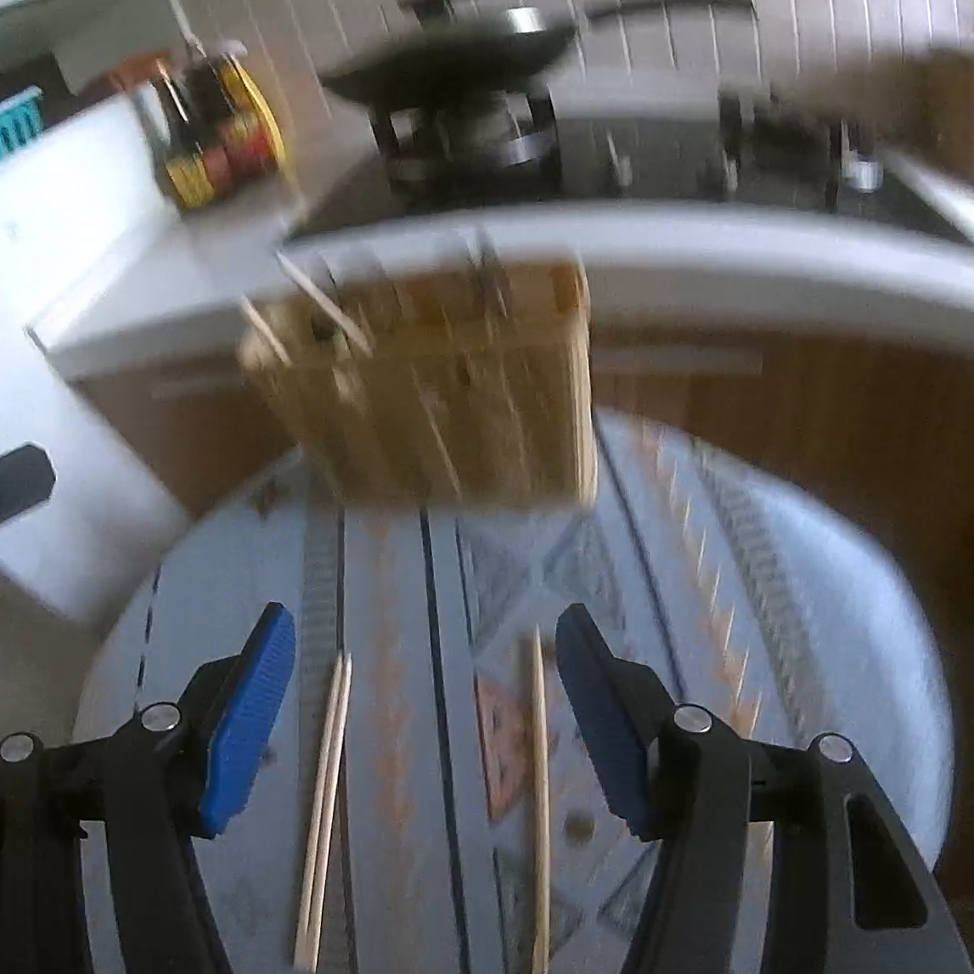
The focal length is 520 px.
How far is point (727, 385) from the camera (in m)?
0.38
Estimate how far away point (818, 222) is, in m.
0.30
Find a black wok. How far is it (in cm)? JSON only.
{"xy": [442, 61], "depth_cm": 36.4}
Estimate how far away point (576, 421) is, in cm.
27.0
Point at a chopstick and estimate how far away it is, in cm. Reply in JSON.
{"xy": [339, 694], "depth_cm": 29.2}
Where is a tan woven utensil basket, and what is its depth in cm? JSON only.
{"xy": [466, 402], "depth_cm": 26.8}
